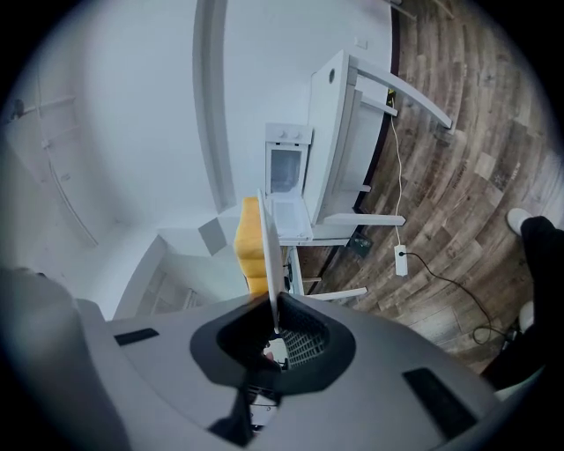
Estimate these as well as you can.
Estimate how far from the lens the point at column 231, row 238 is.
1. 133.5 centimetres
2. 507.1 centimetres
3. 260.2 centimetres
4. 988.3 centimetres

1

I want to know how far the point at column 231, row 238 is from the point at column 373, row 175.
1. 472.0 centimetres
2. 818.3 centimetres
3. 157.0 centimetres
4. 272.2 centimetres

3

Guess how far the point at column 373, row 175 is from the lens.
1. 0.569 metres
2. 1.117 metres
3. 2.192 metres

2

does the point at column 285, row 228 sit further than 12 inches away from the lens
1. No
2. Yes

2

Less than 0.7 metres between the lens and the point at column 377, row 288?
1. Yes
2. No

2

